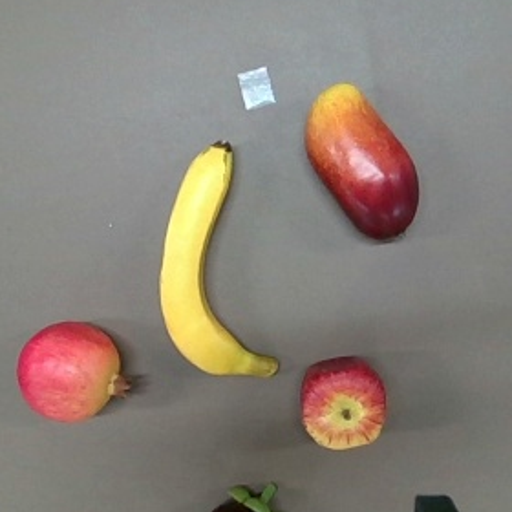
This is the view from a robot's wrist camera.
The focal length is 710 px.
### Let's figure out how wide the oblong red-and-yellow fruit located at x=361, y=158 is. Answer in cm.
6.0

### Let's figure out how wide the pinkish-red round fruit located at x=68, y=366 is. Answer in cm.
7.7

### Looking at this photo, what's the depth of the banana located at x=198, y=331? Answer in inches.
21.8

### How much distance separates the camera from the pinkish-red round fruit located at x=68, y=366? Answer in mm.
529

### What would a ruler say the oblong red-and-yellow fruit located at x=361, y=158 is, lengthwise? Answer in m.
0.117

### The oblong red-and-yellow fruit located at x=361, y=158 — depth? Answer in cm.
50.9

